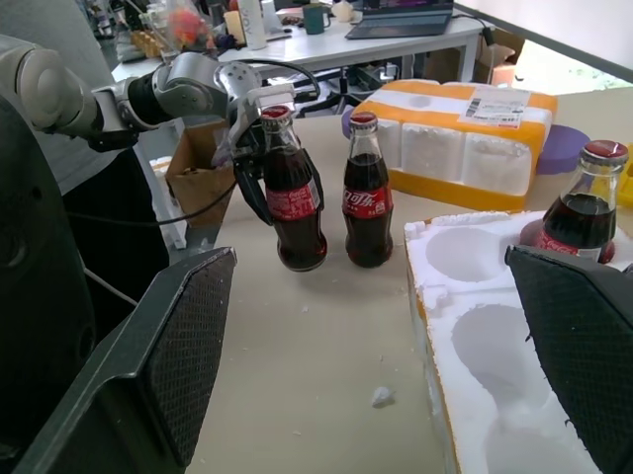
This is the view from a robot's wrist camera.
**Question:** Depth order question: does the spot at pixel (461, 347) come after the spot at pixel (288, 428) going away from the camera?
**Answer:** no

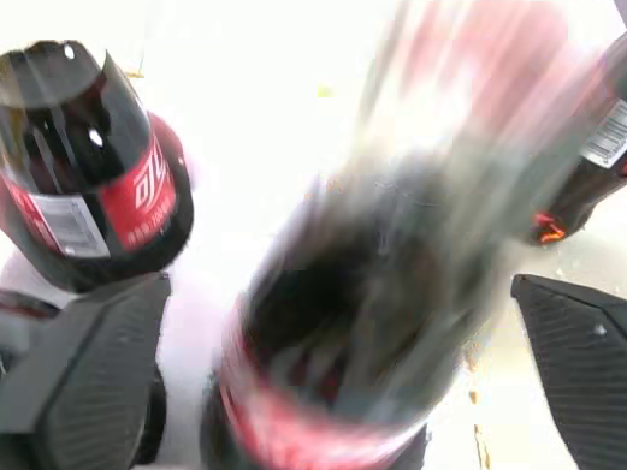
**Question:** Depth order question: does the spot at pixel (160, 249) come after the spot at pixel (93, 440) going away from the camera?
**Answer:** yes

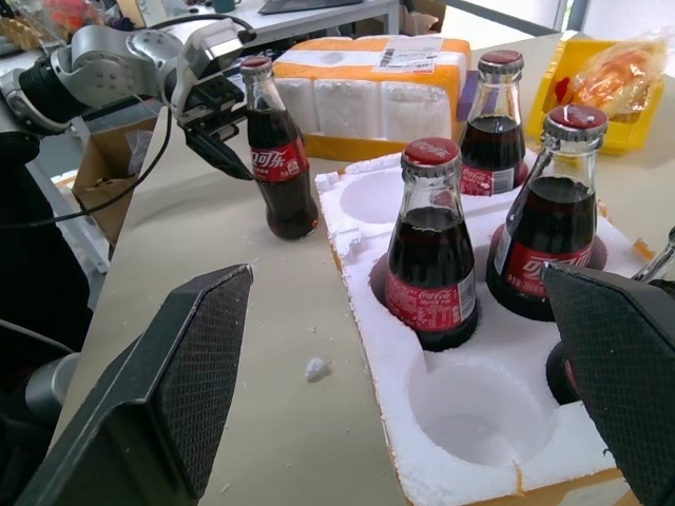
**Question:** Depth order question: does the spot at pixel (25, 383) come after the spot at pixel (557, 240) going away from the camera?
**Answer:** yes

